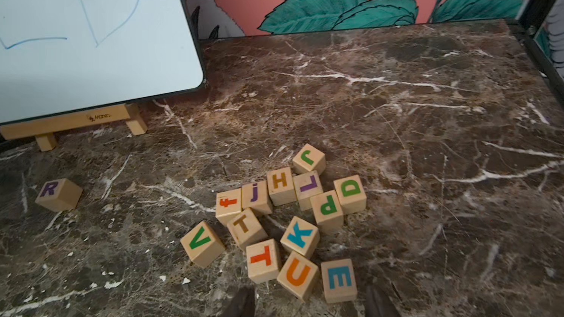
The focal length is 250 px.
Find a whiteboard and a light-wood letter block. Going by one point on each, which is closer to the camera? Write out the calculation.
Whiteboard: pixel (70, 30), depth ~ 33.9 cm
Light-wood letter block: pixel (202, 244), depth ~ 26.7 cm
Compare the depths: 26.7 < 33.9
Closer to the camera: light-wood letter block
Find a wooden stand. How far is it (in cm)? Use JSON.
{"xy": [40, 128], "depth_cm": 37.0}
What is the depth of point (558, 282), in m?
0.239
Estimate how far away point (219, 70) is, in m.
0.486
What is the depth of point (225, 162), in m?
0.363
